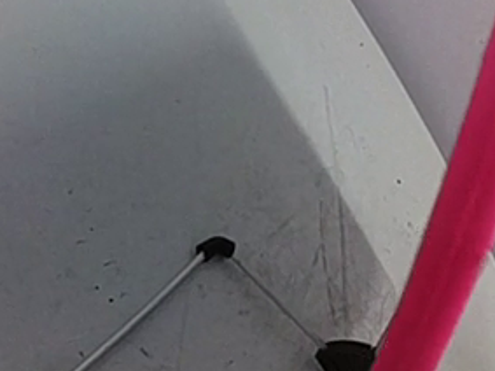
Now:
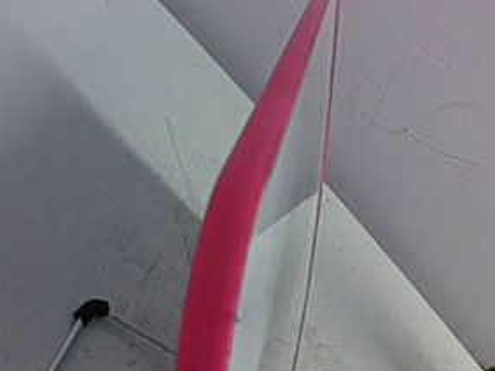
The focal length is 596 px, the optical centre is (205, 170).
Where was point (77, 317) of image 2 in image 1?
[200, 250]
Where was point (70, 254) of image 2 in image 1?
[207, 187]
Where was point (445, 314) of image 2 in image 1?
out of view
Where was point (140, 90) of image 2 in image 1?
[304, 52]
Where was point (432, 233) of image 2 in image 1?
out of view
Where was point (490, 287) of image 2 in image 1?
out of view
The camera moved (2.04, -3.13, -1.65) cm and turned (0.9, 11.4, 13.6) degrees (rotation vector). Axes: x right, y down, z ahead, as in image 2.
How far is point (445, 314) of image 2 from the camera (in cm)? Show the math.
Match in image 1: out of view, so can't triangulate
Depth by eye ≈ 68.1 cm
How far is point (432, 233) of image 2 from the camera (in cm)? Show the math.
Match in image 1: out of view, so can't triangulate
Depth by eye ≈ 67.4 cm
